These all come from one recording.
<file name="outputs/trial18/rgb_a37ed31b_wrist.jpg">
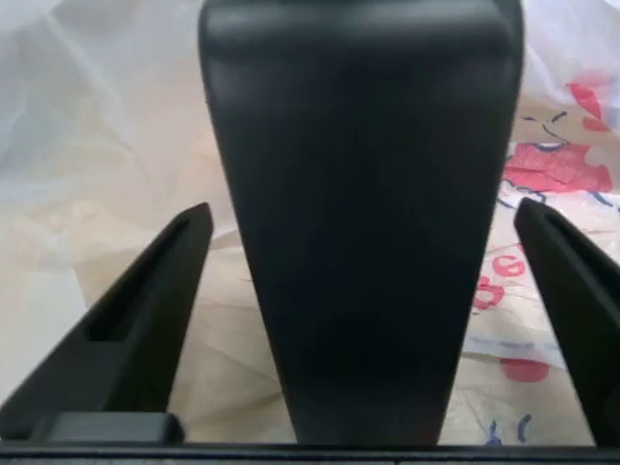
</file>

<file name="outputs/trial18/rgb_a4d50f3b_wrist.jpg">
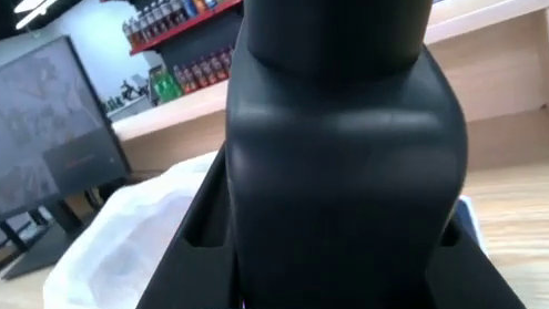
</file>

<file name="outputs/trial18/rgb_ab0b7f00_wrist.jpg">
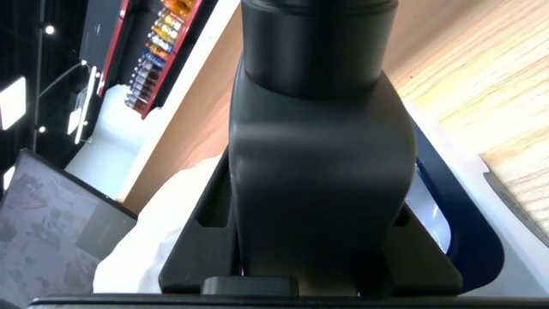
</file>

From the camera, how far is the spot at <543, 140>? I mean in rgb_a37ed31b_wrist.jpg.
19 centimetres
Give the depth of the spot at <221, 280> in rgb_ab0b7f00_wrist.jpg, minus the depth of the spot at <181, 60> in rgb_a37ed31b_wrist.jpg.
-9 centimetres
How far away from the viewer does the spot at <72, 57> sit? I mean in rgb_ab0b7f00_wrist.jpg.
436 centimetres
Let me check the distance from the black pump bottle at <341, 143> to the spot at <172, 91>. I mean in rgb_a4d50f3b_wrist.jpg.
268 centimetres
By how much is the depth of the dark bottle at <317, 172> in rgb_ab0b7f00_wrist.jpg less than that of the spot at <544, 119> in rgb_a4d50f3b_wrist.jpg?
40 centimetres
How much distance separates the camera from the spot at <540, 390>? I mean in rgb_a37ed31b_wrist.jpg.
12 centimetres
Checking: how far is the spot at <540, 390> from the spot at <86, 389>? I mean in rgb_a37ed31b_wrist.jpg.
11 centimetres
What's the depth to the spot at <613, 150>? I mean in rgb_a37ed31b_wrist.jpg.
18 centimetres
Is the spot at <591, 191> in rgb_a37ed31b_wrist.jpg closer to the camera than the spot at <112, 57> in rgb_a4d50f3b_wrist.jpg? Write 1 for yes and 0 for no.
1
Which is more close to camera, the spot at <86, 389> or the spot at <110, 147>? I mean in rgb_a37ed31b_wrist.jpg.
The spot at <86, 389>
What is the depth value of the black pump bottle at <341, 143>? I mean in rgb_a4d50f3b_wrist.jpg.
5 centimetres
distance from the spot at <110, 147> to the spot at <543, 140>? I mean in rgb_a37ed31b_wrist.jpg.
18 centimetres
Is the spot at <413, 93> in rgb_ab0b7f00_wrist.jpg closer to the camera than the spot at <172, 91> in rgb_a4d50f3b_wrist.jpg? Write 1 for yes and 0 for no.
1
